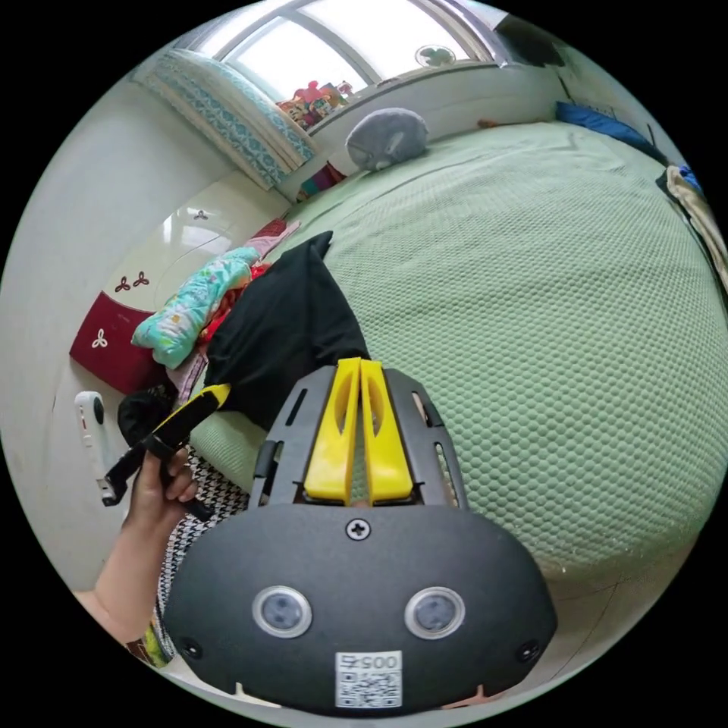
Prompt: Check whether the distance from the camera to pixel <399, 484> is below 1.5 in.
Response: No

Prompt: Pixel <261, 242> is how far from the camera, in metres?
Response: Pixel <261, 242> appears at a camera distance of 0.91 m.

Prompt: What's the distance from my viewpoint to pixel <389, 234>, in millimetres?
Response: Pixel <389, 234> has a depth from the camera of 316 mm.

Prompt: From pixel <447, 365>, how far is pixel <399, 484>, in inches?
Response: The distance separating pixel <447, 365> and pixel <399, 484> is roughly 5 in.

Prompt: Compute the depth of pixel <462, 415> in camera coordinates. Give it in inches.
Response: The distance from the camera to pixel <462, 415> is 5 in.

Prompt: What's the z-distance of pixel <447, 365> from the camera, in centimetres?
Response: The camera sees pixel <447, 365> at a depth of 17 cm.

